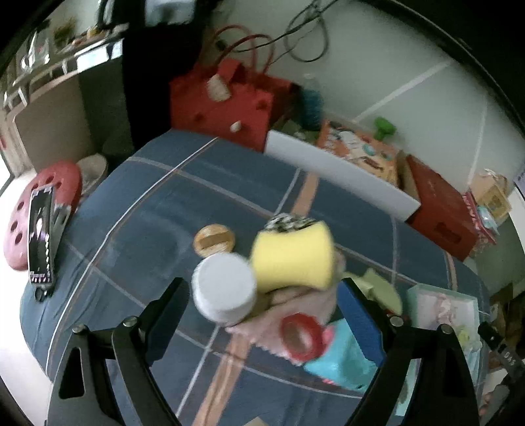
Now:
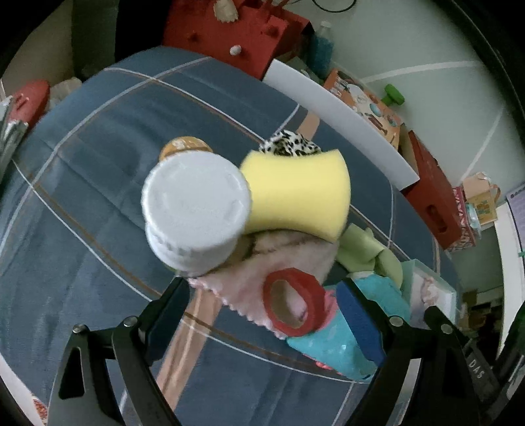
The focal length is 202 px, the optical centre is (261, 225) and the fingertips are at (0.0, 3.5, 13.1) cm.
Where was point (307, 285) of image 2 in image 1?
[308, 324]
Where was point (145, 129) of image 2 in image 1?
[177, 219]
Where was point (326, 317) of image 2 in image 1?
[326, 345]
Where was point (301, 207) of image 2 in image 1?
[298, 271]
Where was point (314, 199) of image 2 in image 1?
[306, 263]
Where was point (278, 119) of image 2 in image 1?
[282, 190]
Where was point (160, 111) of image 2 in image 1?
[186, 201]
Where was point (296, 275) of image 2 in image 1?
[300, 317]
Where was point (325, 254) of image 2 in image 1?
[329, 297]
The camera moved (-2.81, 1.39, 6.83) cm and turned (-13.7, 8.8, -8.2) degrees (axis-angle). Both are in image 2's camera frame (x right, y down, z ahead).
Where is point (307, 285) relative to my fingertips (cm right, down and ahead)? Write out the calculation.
In image 1: (308, 324)
Lens distortion: noticeable, but triangulation still works here
Without the rotation = (308, 324) rotated by (13.7, -8.8, 8.2) degrees = (264, 271)
Disparity in x = 264 - 307 = -43 px
Pixels from centre = 264 - 261 = 3 px
Depth = (focal length × move right - pixels from centre × move ahead) / disparity = (202 × (-2.81) - 3 × 6.83) / (-43) = (-567.62 - 20.49) / (-43) = -588.11 / (-43) = 13.7 cm
Right of the camera ≈ 3.3 cm
Down from the camera ≈ 4.3 cm
From the fingertips = (right, down, depth) - fingertips = (3.3, 4.3, 13.7) - (0.0, 3.5, 13.1) = (3.3, 0.8, 0.6) cm
If I closed now, would that point be between the fingertips? maybe
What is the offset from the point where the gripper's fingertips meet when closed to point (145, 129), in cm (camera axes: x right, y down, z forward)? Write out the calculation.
In image 1: (177, 219)
Lens distortion: too large to triangulate
Estimated depth ≈ 17.9 cm
Right of the camera ≈ -12.9 cm
Down from the camera ≈ -10.6 cm
From the fingertips = (right, down, depth) - fingertips = (-12.9, -10.6, 17.9) - (0.0, 3.5, 13.1) = (-12.9, -14.1, 4.8) cm
If I closed now, would that point be between the fingertips? no
